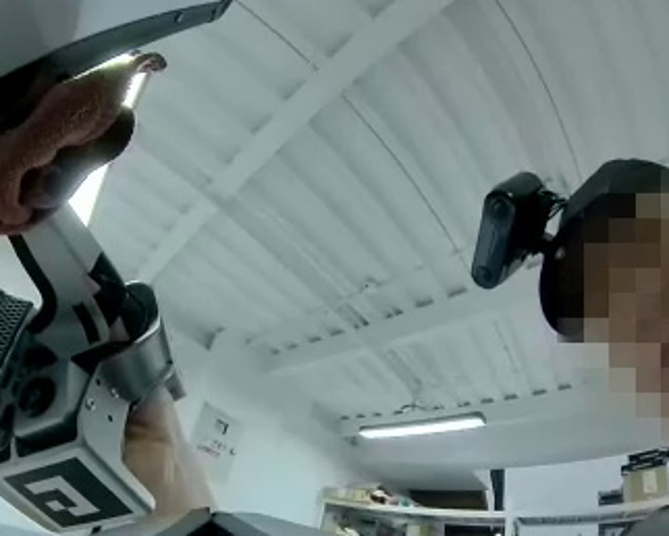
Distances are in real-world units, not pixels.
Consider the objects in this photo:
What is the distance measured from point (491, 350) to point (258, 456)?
215.3 centimetres

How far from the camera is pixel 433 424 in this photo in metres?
2.578

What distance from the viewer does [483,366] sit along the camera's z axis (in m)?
2.633

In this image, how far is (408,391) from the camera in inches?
117.01

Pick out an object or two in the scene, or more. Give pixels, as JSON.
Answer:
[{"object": "cloth", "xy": [36, 158]}]

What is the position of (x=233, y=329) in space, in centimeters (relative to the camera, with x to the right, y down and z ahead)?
(-90.0, 54.4, 274.7)

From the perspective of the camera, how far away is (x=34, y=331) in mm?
105

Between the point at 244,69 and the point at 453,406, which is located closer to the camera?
the point at 244,69

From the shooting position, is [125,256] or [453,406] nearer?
[125,256]

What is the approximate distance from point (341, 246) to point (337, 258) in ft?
0.342

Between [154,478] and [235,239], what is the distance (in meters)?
1.980

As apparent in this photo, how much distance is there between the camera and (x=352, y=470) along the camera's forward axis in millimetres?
3614

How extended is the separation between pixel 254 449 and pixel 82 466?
289.0cm

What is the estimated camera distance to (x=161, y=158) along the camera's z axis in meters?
1.617

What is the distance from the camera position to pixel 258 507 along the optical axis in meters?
2.216

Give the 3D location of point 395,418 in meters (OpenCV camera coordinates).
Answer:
(0.796, 1.686, 3.530)

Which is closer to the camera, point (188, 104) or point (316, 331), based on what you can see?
point (188, 104)

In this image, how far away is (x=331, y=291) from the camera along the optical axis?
2.255m
